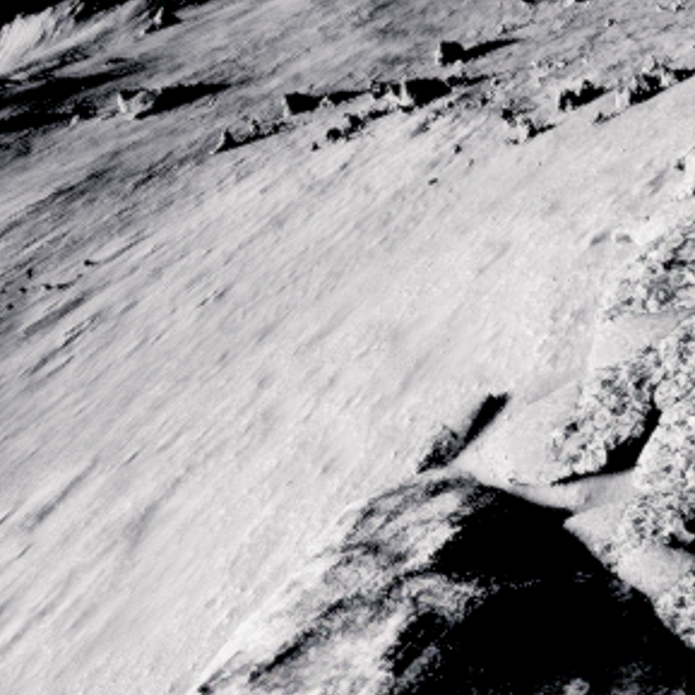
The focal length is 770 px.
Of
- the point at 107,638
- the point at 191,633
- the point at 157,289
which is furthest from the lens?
the point at 157,289

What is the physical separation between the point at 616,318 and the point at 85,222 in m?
40.1

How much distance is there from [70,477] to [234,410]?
355 cm

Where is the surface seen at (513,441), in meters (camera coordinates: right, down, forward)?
(1.38, 0.78, 6.19)

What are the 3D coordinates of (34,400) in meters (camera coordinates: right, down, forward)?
(-7.00, 1.27, 19.59)

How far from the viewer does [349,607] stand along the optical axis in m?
4.69

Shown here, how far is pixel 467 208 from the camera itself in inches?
564

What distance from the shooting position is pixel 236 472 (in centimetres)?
1038

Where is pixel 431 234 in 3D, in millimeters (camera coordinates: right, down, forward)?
(1603, -2066, 14175)

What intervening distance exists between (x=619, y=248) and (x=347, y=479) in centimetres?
399

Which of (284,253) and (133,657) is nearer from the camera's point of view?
(133,657)

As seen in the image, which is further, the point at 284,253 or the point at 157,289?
the point at 157,289

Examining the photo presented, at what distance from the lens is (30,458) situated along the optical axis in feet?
53.5

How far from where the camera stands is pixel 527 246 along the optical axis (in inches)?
415

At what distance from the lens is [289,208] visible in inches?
971

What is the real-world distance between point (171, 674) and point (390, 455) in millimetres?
2844

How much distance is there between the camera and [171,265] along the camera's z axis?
25453 millimetres

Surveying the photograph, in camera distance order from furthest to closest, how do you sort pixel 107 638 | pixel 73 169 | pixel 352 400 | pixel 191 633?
1. pixel 73 169
2. pixel 352 400
3. pixel 107 638
4. pixel 191 633

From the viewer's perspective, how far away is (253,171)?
3635 cm

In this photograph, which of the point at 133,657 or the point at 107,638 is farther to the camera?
the point at 107,638

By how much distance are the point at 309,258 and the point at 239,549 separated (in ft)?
33.9

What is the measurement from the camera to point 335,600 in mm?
4832

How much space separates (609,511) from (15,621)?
8505 mm
